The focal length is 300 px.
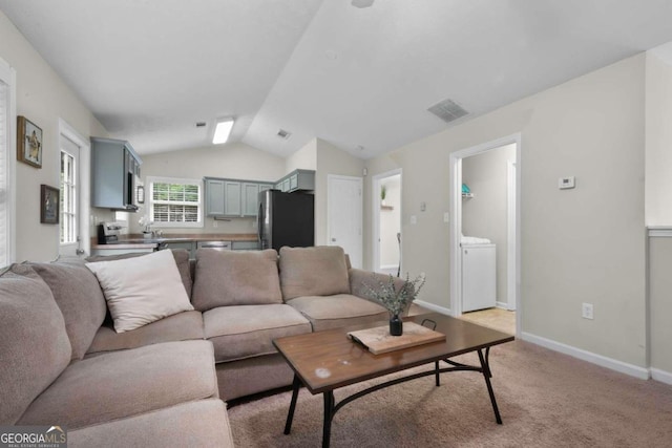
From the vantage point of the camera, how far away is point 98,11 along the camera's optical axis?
1906 millimetres

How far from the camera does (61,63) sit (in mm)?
2355

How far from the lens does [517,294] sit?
2.87 meters

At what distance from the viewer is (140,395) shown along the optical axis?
1000mm

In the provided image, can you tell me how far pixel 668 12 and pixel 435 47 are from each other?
1.38 metres

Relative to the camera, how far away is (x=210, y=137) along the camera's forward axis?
214 inches

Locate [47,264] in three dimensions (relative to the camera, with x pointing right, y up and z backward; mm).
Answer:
(-1355, -192, -1400)

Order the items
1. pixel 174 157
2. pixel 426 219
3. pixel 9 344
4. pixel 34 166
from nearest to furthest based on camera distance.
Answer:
pixel 9 344, pixel 34 166, pixel 426 219, pixel 174 157

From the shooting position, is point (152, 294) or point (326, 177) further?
point (326, 177)

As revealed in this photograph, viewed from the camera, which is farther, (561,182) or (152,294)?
(561,182)

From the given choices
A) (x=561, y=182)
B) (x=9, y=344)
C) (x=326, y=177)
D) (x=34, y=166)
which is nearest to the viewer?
(x=9, y=344)

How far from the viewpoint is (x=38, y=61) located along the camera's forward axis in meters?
2.20

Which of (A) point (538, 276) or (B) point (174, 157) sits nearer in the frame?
(A) point (538, 276)

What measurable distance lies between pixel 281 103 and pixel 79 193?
2.66 metres

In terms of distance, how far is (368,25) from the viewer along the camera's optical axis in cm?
253

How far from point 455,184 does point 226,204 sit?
14.1 ft

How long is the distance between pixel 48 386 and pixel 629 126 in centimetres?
353

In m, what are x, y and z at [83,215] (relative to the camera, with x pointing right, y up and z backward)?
(-2.75, 0.09, -3.25)

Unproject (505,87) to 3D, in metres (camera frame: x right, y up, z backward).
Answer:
(1.55, 1.25, -2.72)

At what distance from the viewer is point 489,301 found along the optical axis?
3865 mm

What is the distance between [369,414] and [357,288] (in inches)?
44.5

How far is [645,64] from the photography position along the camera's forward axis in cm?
205

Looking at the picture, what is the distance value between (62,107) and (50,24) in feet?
2.97
